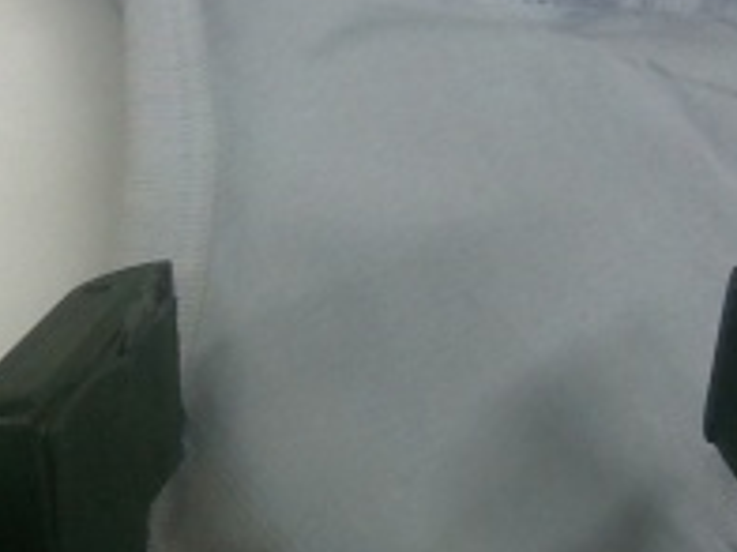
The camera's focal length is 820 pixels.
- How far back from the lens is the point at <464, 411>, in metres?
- Its depth is about 0.12 m.
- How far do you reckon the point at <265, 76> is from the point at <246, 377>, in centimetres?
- The distance is about 6 cm.
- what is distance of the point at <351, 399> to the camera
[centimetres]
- I'd say 12 cm.
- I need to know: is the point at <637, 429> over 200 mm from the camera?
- no
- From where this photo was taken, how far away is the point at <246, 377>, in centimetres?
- About 12 cm.
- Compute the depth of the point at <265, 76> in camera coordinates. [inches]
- The point at <265, 76> sits about 6 in away.
